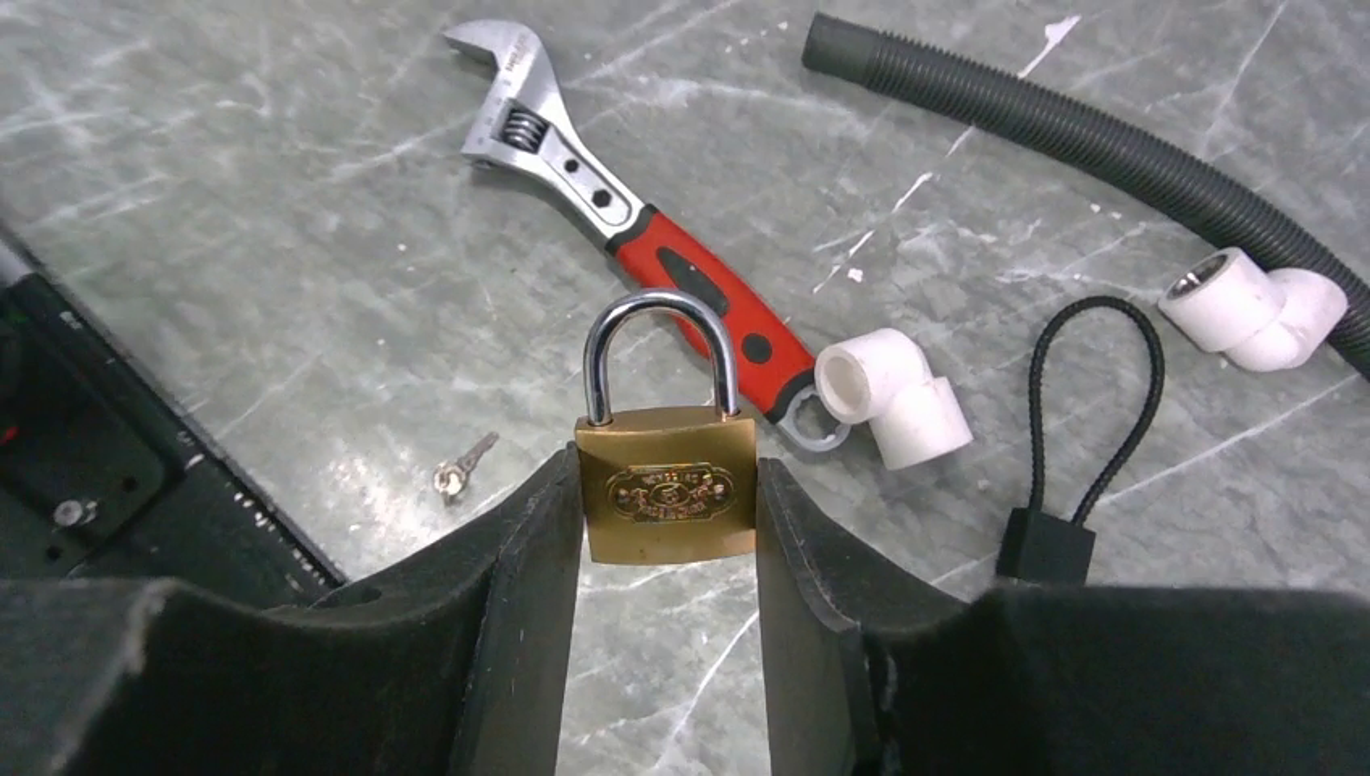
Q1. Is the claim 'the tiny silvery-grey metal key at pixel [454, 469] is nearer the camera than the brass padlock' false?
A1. yes

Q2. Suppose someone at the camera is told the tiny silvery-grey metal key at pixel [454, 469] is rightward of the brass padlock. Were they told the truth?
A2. no

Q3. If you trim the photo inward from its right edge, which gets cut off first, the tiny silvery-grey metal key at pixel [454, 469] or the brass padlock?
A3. the brass padlock

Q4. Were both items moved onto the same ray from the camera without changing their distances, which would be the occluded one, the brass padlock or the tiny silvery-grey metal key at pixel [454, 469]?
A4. the tiny silvery-grey metal key

